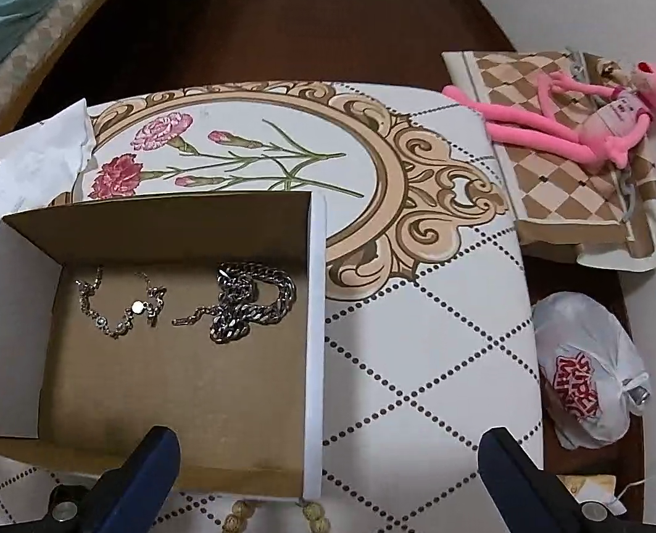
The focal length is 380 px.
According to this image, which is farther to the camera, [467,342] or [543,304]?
[543,304]

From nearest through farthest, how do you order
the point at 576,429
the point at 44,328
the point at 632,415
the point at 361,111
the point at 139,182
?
the point at 44,328, the point at 139,182, the point at 361,111, the point at 576,429, the point at 632,415

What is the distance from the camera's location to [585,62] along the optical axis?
1.991 feet

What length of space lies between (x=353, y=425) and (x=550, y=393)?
500mm

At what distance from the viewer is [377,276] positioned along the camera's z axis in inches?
8.65

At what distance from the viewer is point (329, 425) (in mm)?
184

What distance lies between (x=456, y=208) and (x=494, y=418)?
0.135 meters

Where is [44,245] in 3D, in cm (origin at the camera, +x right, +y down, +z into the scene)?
(-17.0, -2.0, 18.4)

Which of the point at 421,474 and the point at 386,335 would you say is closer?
the point at 421,474

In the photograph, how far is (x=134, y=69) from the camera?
0.983 metres

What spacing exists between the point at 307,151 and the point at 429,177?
0.085 m

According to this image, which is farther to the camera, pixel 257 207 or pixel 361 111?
pixel 361 111

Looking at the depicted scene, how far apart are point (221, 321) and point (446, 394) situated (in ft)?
0.427

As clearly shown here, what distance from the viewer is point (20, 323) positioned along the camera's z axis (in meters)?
0.166

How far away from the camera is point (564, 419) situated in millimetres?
515

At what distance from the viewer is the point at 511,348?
20.4 cm

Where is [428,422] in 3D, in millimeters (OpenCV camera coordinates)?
(54, 82, 186)

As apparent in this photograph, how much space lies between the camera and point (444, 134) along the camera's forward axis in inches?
10.66

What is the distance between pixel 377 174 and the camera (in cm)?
25.1

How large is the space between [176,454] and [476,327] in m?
0.175

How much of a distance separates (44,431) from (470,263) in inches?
11.30

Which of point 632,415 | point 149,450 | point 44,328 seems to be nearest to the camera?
point 149,450

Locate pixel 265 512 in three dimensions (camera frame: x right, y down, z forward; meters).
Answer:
(-0.033, 0.124, 0.163)
